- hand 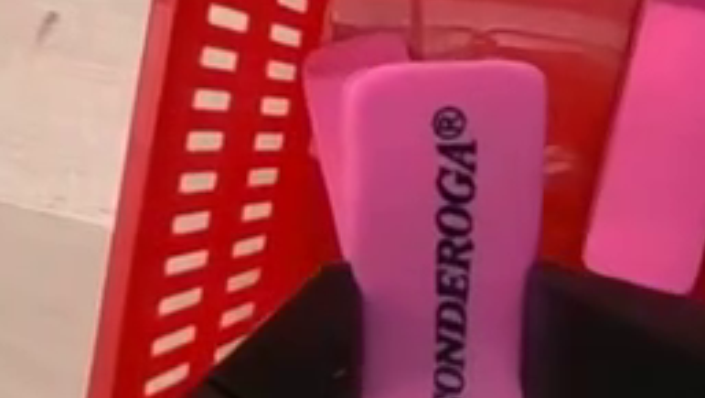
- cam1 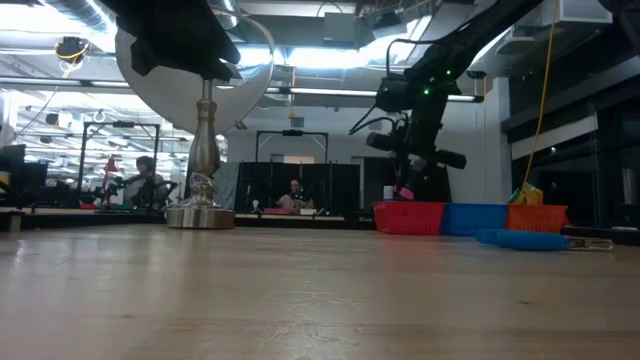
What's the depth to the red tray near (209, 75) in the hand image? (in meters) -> 0.15
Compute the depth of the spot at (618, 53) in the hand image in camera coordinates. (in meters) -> 0.17
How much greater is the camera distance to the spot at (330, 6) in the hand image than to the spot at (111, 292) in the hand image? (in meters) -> 0.04
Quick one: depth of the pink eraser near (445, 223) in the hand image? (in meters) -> 0.10
